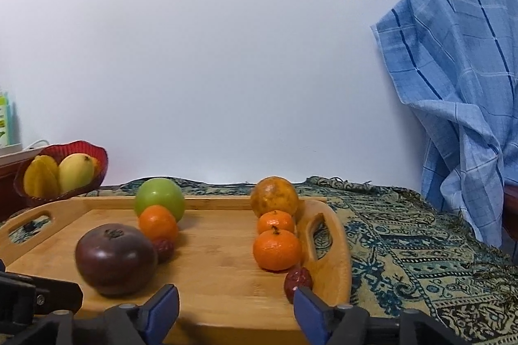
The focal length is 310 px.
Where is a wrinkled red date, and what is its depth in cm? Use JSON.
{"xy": [298, 277], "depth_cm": 20.9}
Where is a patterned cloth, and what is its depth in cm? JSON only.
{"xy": [421, 258], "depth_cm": 27.2}
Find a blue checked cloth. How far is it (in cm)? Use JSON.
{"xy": [471, 59], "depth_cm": 44.8}
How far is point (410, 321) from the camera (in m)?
0.08
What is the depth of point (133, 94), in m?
0.71
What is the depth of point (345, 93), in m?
0.66
